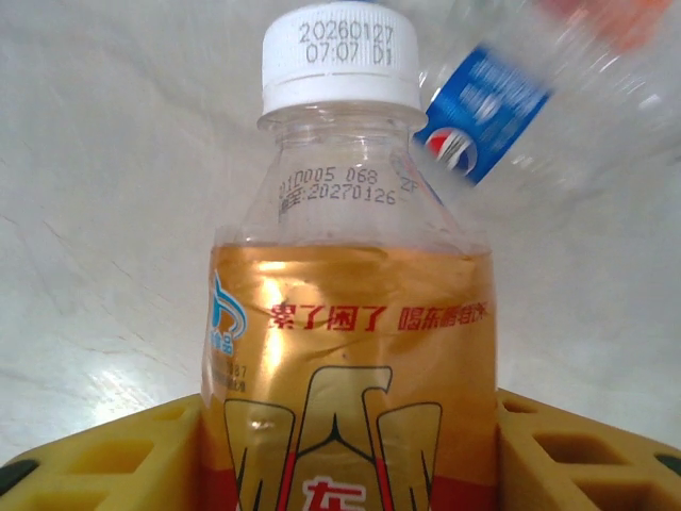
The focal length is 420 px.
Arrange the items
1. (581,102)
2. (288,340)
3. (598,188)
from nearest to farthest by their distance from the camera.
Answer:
(288,340), (581,102), (598,188)

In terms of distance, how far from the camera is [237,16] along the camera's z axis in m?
0.249

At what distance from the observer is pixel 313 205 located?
0.072m

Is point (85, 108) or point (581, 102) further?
point (85, 108)

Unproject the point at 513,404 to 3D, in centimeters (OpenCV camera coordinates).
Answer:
(3.5, 2.9, 8.2)

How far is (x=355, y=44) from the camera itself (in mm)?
68

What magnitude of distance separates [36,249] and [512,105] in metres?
0.266

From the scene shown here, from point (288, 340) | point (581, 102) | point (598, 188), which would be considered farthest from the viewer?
point (598, 188)

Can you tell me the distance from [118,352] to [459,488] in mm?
225

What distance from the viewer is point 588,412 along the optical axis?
0.758 feet

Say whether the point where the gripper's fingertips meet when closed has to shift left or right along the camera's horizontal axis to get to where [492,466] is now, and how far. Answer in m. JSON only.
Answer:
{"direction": "right", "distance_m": 0.025}

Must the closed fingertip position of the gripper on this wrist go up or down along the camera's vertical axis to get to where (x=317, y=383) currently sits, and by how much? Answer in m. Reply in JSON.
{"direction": "up", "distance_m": 0.017}

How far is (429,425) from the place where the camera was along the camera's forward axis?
0.201 ft

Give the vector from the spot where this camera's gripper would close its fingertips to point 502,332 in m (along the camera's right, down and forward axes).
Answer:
(0.093, 0.008, 0.142)

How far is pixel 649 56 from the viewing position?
0.788 feet

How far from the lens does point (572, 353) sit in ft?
0.766

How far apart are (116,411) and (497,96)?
257mm

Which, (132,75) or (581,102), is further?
(132,75)

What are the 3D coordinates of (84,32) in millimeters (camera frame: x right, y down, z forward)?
(-151, -135, 249)

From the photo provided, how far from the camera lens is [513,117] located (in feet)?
0.602

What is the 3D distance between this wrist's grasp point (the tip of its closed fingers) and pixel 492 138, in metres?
0.146

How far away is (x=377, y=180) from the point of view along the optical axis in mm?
75

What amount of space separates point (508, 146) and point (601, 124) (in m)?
0.055

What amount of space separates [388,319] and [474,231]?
193 millimetres

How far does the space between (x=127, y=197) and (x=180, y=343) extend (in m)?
0.090

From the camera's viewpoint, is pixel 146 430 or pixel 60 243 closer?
pixel 146 430

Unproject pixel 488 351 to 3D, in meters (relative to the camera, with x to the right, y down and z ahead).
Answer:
(0.025, 0.015, 0.068)
